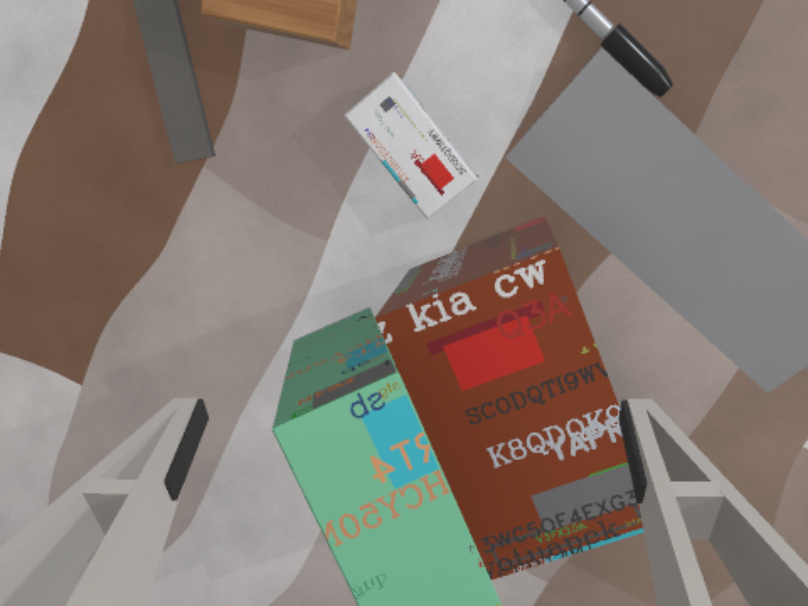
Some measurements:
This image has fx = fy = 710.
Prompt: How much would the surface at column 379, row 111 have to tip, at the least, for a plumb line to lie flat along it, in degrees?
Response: 90

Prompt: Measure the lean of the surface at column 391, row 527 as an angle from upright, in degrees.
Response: 74

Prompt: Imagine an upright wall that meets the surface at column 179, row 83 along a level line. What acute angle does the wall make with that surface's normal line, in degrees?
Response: 0

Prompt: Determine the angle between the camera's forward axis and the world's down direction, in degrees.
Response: 16

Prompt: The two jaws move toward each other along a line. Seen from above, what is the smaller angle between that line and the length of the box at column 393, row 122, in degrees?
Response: 52

